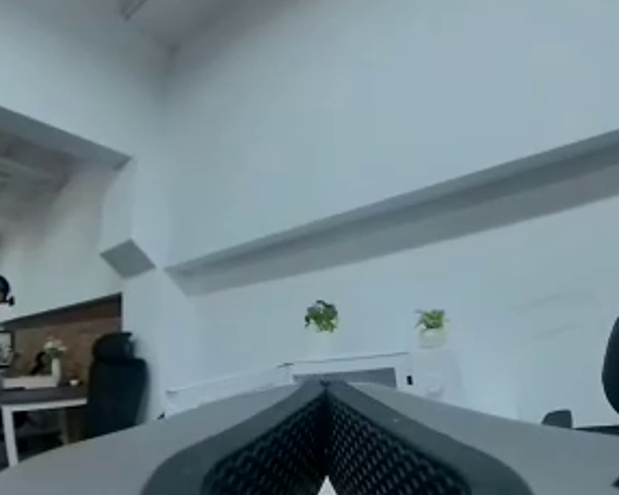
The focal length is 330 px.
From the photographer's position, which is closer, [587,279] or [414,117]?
[587,279]

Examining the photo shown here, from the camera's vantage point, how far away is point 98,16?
63.84 inches

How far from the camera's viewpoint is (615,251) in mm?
784

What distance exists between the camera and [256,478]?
0.07 m

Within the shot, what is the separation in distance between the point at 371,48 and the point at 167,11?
64.55 inches

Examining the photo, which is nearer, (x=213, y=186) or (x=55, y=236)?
(x=213, y=186)

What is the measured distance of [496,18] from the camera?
0.91m

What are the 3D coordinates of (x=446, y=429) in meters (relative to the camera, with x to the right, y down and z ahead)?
(0.035, 0.048, 0.075)

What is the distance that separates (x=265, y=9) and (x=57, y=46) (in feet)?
4.09

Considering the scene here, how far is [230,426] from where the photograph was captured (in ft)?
0.27

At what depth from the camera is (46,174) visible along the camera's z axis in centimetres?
298.0

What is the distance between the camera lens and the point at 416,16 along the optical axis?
1.10m

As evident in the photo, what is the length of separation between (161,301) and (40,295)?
2600 mm

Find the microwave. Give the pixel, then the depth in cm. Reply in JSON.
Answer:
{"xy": [353, 366], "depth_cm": 79.6}

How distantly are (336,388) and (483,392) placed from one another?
1.10m

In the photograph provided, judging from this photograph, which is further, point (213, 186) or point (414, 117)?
point (213, 186)

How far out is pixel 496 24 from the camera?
2.981ft

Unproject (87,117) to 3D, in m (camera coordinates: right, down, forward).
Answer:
(-1.259, -0.708, 1.555)
